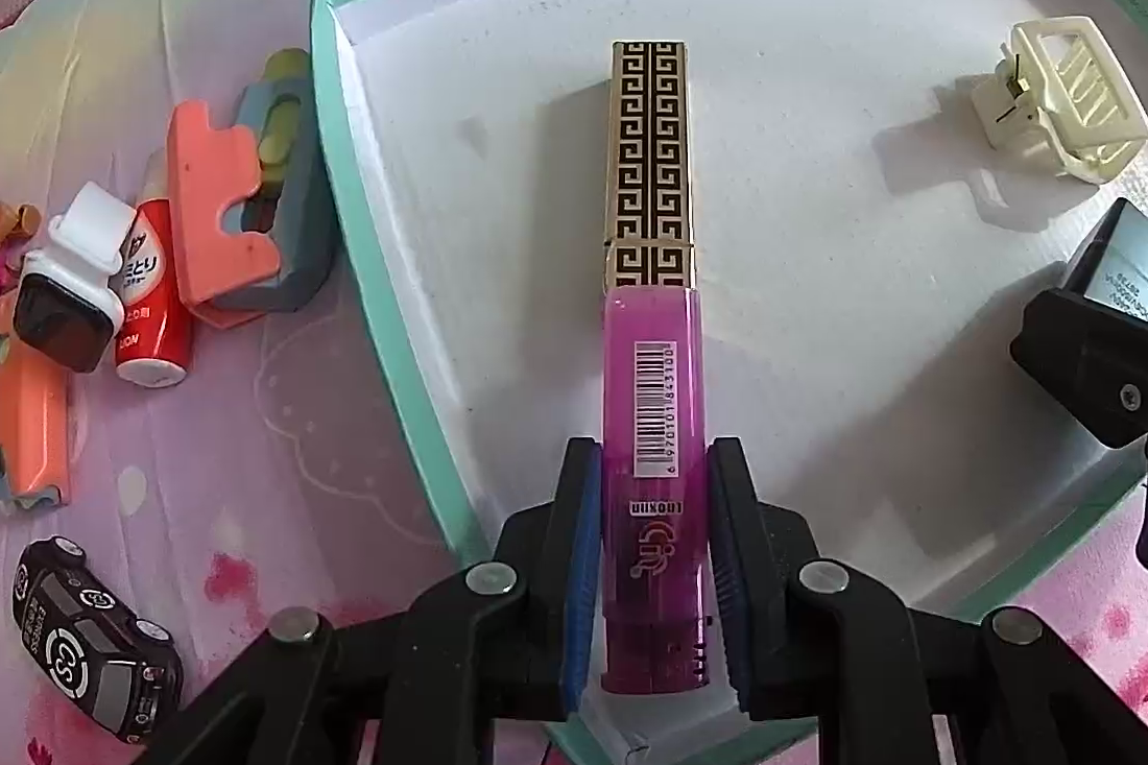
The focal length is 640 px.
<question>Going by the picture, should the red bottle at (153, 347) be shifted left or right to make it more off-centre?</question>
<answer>left</answer>
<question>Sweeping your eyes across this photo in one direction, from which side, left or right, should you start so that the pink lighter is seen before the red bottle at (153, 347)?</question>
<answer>right</answer>
